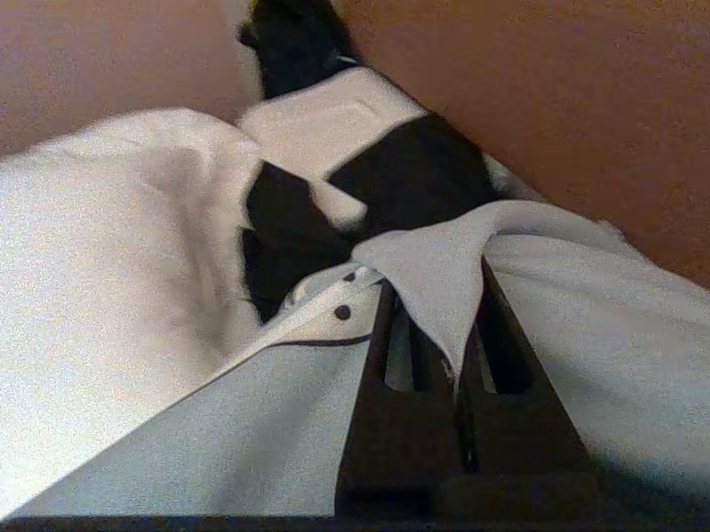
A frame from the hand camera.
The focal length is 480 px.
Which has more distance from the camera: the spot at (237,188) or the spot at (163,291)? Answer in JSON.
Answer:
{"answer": "spot at (237,188)"}
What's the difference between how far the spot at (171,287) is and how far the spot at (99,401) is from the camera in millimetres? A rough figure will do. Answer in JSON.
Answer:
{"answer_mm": 147}
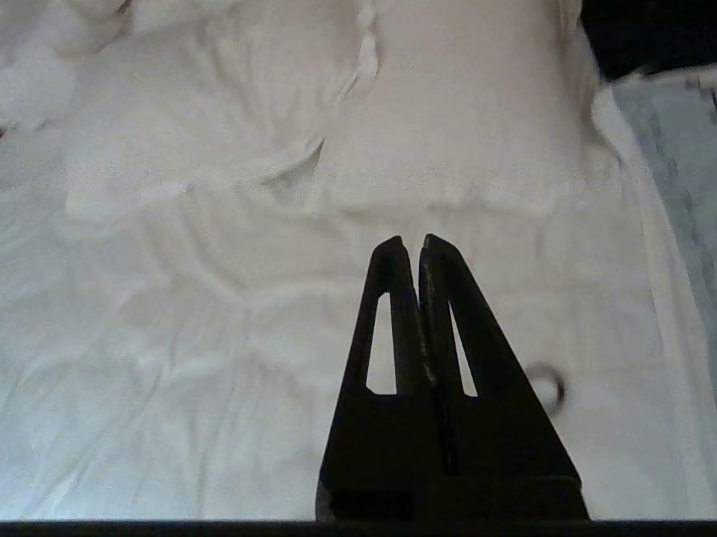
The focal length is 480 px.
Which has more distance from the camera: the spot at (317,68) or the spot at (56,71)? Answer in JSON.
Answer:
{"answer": "spot at (56,71)"}
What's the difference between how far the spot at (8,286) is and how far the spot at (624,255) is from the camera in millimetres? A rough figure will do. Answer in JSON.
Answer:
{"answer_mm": 393}
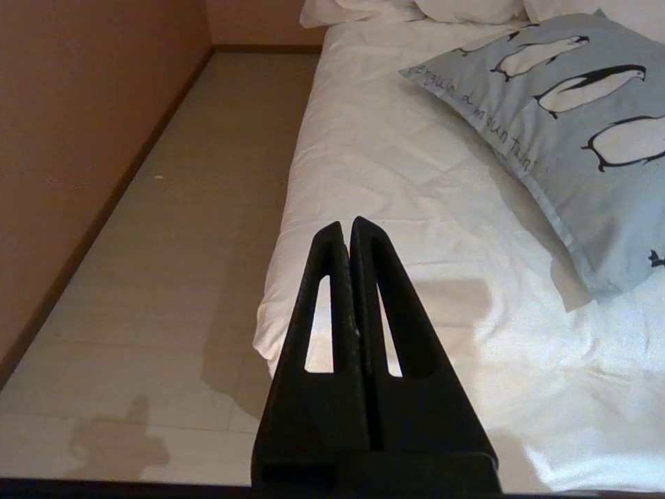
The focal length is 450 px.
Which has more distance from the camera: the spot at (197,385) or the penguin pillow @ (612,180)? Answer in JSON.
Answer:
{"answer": "spot at (197,385)"}
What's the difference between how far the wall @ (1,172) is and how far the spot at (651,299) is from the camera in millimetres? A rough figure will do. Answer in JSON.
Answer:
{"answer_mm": 459}
